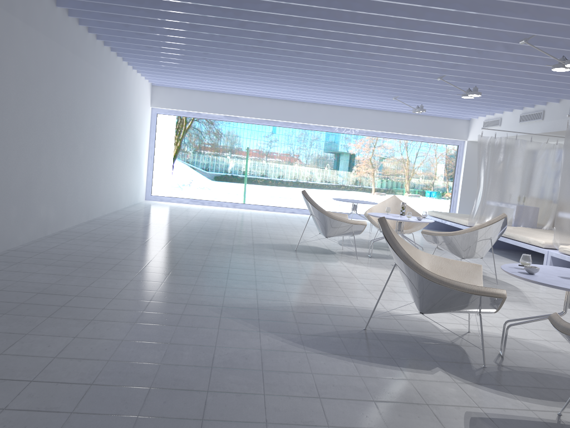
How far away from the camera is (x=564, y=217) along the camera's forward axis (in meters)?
6.16

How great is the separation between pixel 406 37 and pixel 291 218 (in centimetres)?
537

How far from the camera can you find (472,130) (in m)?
10.8

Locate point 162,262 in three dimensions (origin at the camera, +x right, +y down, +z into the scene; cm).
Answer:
(-117, 46, 472)

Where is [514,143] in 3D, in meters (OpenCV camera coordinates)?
(3.86, -1.18, 8.30)

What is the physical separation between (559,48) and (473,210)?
3824 mm

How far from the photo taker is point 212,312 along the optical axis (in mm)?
3316

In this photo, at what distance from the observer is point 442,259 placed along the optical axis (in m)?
3.52

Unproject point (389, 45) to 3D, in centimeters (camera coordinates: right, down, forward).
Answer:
(117, -187, 550)

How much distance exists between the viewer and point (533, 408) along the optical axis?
91.8 inches

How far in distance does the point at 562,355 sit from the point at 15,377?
3103mm

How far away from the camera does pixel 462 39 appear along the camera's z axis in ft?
17.1

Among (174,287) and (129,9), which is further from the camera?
(129,9)

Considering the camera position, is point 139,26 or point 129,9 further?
point 139,26

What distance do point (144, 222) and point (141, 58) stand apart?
256 cm

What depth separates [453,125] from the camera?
1101cm

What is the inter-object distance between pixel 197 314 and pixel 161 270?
125 cm

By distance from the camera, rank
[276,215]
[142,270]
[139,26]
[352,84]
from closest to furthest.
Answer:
[142,270] < [139,26] < [352,84] < [276,215]

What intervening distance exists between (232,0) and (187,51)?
8.38 feet

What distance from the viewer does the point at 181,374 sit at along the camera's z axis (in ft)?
7.61

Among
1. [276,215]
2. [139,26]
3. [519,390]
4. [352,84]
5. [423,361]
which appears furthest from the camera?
[276,215]

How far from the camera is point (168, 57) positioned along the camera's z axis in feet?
24.1

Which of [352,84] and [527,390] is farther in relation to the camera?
[352,84]
